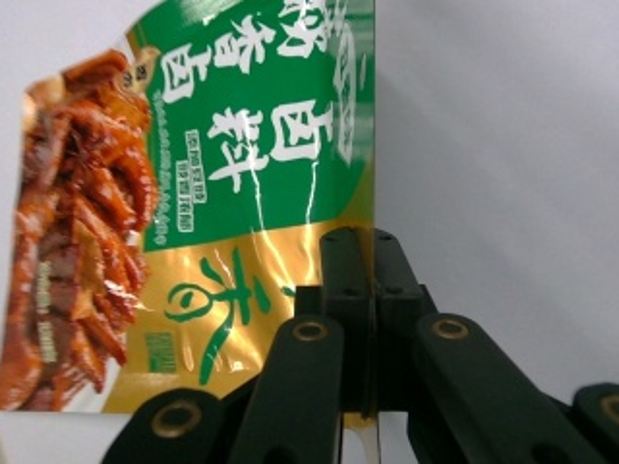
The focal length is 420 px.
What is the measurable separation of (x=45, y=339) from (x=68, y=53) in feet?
0.475

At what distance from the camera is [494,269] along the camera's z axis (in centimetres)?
13.3

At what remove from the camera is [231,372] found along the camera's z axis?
14.7cm

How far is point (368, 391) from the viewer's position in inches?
3.13

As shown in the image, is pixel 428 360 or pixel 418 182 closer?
pixel 428 360

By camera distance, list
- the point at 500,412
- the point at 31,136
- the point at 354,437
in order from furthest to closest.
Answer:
the point at 31,136 → the point at 354,437 → the point at 500,412

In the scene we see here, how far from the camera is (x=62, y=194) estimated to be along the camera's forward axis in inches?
7.09

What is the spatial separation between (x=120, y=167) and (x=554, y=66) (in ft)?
0.544

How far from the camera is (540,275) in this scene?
12.8 cm

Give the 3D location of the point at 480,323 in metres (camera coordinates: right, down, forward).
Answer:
(0.054, 0.029, 0.130)

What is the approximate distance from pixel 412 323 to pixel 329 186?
0.073m

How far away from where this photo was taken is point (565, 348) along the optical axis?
12.1 centimetres

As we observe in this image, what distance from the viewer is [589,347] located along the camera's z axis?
4.70 inches

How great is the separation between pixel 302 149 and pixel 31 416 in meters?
0.161

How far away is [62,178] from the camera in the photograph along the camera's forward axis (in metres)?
0.182

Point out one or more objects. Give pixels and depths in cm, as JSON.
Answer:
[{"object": "pouch", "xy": [231, 182], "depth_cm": 15.5}]

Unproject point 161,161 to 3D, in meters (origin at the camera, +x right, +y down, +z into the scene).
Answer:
(-0.058, -0.028, 0.167)

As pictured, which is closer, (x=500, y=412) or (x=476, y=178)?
(x=500, y=412)
